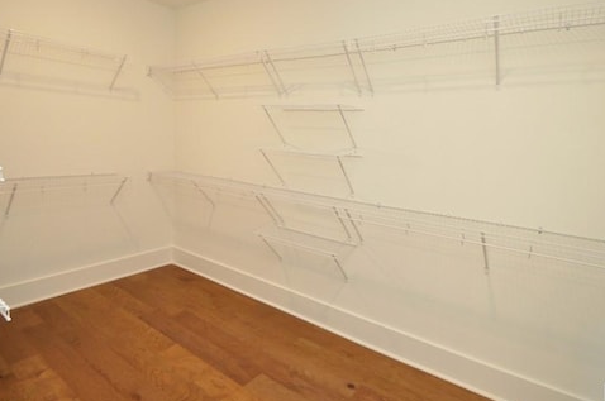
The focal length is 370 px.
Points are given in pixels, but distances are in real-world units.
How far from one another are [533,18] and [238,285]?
2513mm

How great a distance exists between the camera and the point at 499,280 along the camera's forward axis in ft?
5.93

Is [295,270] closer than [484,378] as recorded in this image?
No

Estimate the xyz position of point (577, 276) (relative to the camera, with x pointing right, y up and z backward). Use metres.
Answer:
(1.19, -0.33, -1.62)

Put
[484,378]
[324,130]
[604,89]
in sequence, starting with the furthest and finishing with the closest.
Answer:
[324,130] → [484,378] → [604,89]

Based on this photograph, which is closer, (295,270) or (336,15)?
(336,15)

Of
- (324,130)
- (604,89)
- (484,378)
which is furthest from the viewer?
(324,130)

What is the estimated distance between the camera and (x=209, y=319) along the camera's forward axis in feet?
8.21

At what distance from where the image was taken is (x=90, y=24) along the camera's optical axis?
2619 mm

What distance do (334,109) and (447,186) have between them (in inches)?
30.9

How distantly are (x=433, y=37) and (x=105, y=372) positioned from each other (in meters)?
2.39

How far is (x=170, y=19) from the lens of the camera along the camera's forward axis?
3.09 m

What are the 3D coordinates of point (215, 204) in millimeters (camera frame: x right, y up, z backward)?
(-706, -25, -3016)

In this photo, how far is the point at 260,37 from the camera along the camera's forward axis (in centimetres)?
253

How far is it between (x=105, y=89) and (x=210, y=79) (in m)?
0.79

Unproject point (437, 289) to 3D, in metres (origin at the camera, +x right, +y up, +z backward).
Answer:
(0.72, -0.47, -2.00)

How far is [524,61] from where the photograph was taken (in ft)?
5.31

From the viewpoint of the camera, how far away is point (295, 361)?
2113 mm

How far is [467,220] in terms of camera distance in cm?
185

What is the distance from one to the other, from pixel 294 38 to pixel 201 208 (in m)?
1.58

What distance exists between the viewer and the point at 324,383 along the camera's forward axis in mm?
1938

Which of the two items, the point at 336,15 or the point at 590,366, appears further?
the point at 336,15

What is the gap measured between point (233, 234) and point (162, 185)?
86 cm
